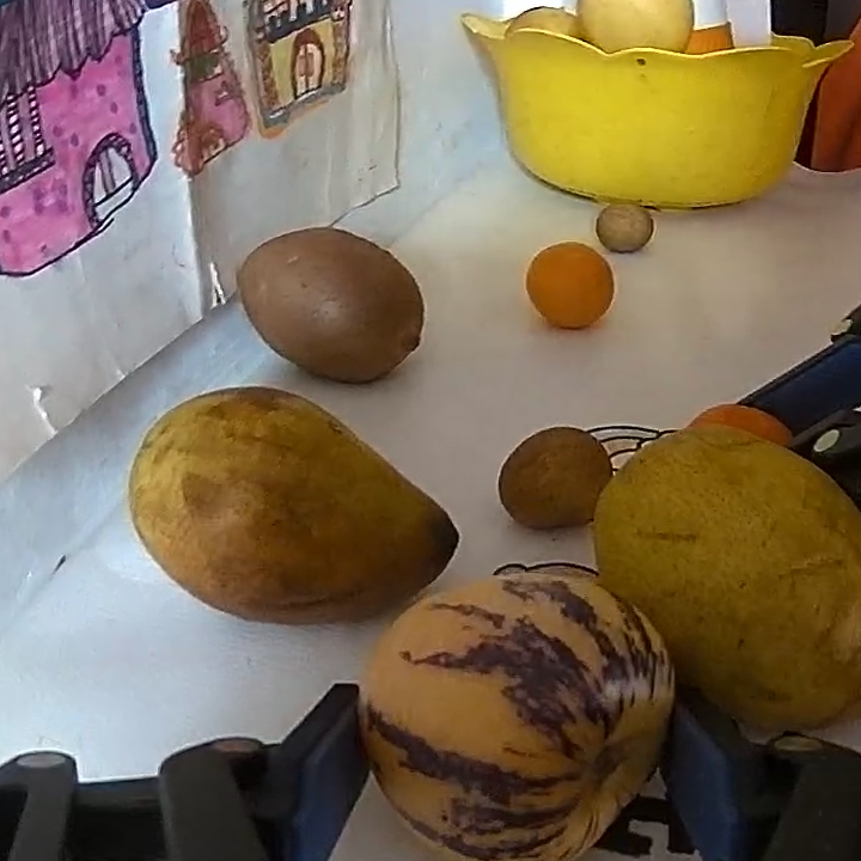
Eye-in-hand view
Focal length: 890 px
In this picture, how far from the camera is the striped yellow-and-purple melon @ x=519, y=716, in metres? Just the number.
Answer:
0.121
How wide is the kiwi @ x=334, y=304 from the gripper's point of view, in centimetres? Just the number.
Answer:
6.3
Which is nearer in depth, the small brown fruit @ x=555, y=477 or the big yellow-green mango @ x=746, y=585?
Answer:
big yellow-green mango
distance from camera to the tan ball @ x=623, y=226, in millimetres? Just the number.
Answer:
411
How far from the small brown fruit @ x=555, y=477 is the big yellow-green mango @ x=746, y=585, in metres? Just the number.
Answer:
0.084
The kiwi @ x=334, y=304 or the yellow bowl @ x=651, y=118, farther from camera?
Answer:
yellow bowl
